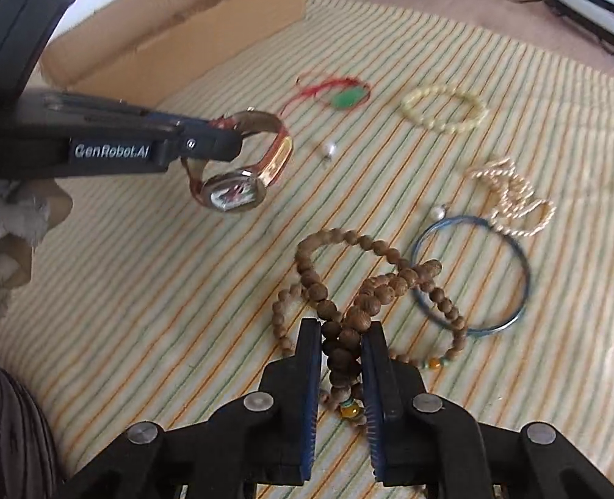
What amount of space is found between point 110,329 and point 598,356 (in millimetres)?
276

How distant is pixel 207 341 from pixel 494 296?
15.3cm

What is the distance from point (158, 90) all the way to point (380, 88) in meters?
0.19

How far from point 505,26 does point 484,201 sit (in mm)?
264

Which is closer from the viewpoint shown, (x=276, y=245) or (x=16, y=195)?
(x=16, y=195)

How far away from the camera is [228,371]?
0.18 m

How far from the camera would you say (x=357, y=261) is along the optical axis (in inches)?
7.91

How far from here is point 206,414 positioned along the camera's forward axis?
0.17 metres

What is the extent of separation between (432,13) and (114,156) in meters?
0.37

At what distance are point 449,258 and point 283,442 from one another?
0.15 m

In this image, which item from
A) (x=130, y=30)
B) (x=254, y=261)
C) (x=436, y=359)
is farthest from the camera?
(x=130, y=30)

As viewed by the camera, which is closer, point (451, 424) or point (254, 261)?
point (451, 424)

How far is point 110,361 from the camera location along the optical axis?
0.19m

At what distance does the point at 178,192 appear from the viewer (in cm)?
24.2

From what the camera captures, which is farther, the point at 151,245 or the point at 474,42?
the point at 474,42

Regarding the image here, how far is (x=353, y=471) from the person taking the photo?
148mm

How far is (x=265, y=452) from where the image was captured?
0.07 m

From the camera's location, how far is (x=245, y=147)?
25.4cm

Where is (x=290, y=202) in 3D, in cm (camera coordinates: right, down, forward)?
(-1.0, -2.8, 22.6)

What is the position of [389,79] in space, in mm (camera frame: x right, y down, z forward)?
(64, -135, 273)

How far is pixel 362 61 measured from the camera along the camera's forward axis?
0.29 meters

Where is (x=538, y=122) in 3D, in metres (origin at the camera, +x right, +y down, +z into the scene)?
(0.173, -0.095, 0.232)

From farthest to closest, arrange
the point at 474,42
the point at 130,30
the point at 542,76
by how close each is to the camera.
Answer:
the point at 130,30, the point at 474,42, the point at 542,76
